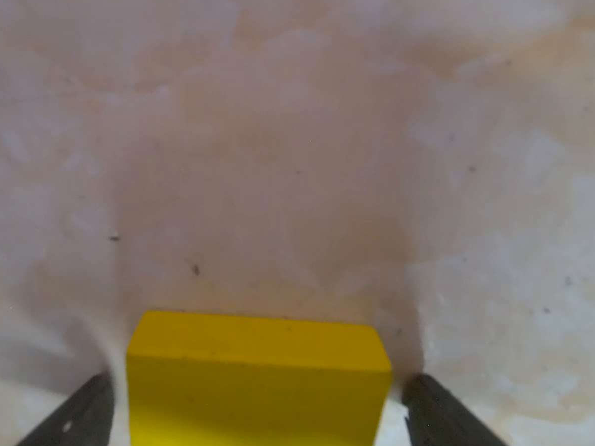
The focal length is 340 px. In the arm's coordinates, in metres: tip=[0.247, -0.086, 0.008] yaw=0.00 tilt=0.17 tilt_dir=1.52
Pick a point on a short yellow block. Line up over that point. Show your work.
Short yellow block: at (255, 406)
Where the gripper would land: (256, 396)
Error right in the picture ≈ 0.000 m
Error up in the picture ≈ 0.010 m, ignoring height (the point only appears below the landing spot because of the viewpoint)
Picture right, in the arm's axes = (cos(yaw), sin(yaw)) = (cos(0.00), sin(0.00)) = (1.000, 0.000)
Picture up, in the arm's axes = (-sin(yaw), cos(yaw)) = (0.000, 1.000)
Move = error right × picture right + error up × picture up = 0.000 × (1.000, 0.000) + 0.010 × (0.000, 1.000) = (0.000, 0.010) m
Goal = tip + move = (0.247, -0.086) + (0.000, 0.010) = (0.247, -0.076) m
Length of the move = √(0.000² + 0.010²) = 0.010 m
Lined up before the move (within 0.02 m)? 0.010 < 0.02, so yes
